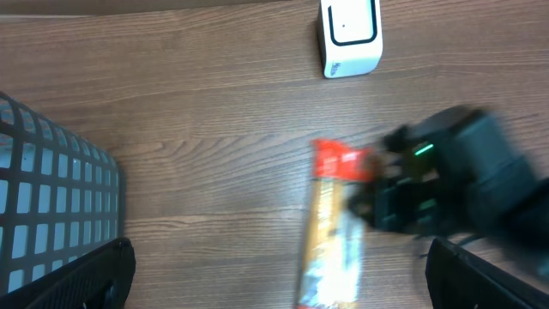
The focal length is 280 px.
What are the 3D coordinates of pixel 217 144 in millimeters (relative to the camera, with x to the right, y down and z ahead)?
(-99, -18, 467)

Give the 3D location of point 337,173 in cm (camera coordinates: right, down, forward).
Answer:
(9.5, 2.8, 43.4)

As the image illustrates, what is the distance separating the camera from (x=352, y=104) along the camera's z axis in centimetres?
47.9

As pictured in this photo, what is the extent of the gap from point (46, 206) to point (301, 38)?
0.444 m

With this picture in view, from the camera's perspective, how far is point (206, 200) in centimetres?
44.9

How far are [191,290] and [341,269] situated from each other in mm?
230

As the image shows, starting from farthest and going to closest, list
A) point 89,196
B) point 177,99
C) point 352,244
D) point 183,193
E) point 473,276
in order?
point 177,99 > point 183,193 > point 352,244 > point 89,196 > point 473,276

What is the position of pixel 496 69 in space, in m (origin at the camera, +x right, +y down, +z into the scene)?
(0.390, -0.152, 0.489)

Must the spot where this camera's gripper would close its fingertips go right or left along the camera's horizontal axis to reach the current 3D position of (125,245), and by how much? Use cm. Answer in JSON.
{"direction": "left", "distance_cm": 4.9}

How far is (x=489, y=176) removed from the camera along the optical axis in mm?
221

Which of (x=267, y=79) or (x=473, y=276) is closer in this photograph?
(x=473, y=276)

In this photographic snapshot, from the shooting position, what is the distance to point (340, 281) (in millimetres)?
413

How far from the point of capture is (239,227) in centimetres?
44.0

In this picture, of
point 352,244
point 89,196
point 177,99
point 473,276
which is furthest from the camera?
point 177,99

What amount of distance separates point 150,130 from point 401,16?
0.495m

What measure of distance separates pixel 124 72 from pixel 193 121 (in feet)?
0.524

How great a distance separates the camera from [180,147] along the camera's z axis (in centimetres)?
46.7

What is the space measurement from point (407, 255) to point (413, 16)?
423 mm

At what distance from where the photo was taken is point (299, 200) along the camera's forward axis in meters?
0.447

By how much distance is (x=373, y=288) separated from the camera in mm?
420

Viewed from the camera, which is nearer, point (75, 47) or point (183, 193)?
point (183, 193)

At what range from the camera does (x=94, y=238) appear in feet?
1.130

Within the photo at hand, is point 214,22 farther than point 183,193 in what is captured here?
Yes

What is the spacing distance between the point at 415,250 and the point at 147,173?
17.53 inches

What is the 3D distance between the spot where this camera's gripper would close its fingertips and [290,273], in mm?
362

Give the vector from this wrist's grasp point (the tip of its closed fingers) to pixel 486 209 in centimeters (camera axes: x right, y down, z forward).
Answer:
(17.3, 1.1, 13.1)

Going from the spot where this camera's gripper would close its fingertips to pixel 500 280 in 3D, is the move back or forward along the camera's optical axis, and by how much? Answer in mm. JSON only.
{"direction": "back", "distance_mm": 31}
